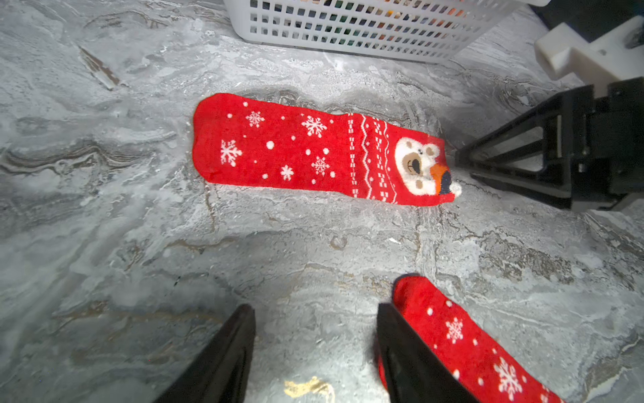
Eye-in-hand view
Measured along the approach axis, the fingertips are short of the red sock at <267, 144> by 130 mm.
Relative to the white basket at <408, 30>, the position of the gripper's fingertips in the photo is lower.
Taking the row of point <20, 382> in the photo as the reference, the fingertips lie above it.
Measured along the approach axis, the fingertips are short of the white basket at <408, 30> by 225 mm.
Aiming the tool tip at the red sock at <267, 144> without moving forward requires 44 mm left and 34 mm up.
